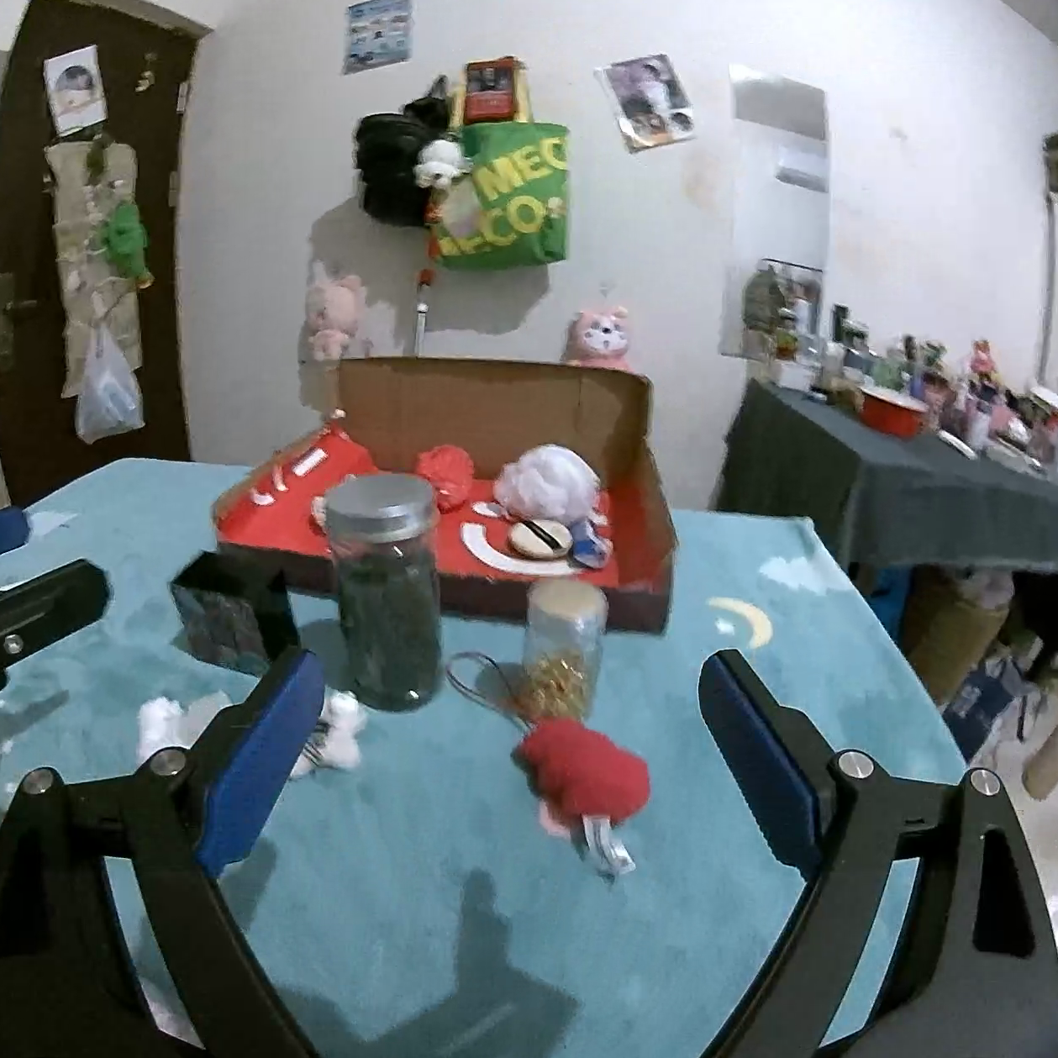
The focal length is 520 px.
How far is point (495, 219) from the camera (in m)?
1.045
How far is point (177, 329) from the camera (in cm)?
144.5
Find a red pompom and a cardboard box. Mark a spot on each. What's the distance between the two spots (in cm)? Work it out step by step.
Red pompom: pixel (444, 467), depth ≈ 50.0 cm
Cardboard box: pixel (402, 407), depth ≈ 57.0 cm
Difference in the image plane ≈ 9.5 cm
Depth difference = 57.0 − 50.0 = 7.0 cm
Distance = √(difference in the image plane² + depth difference²) = √(9.5² + 7.0²) = 11.8 cm
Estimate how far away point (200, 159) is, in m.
1.197
